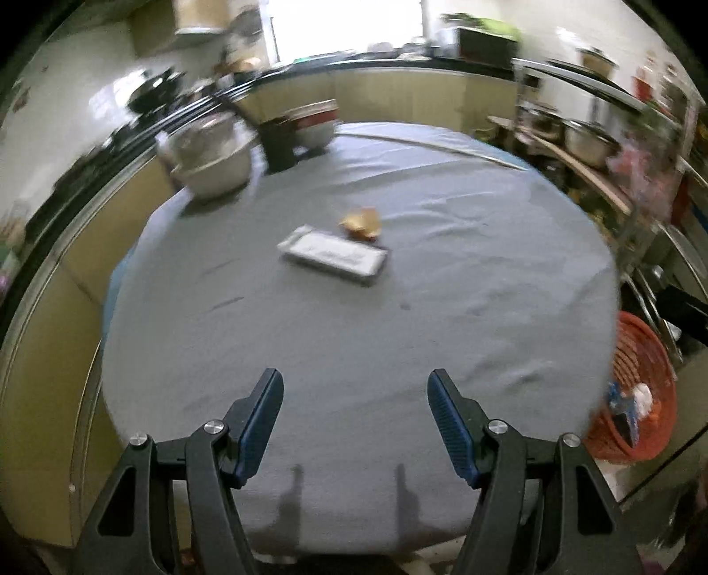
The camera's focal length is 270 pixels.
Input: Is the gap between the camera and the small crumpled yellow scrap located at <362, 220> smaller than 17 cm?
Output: no
